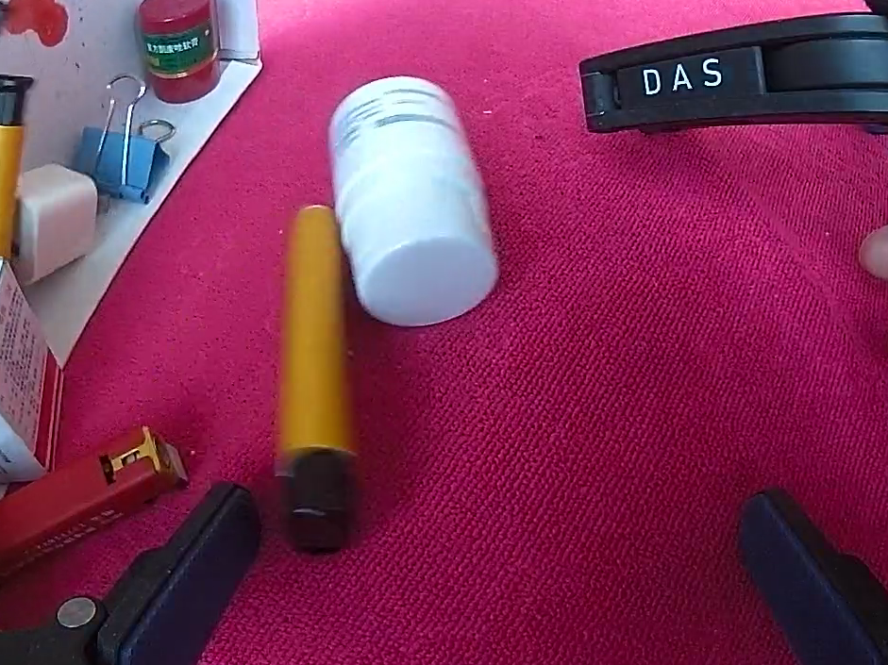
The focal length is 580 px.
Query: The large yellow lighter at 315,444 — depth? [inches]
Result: 4.1 inches
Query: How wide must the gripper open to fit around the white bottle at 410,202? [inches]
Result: 1.3 inches
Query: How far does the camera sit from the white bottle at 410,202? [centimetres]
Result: 12.1 centimetres
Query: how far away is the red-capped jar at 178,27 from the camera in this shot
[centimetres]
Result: 16.3 centimetres
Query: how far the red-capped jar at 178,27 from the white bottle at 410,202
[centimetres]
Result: 13.2 centimetres
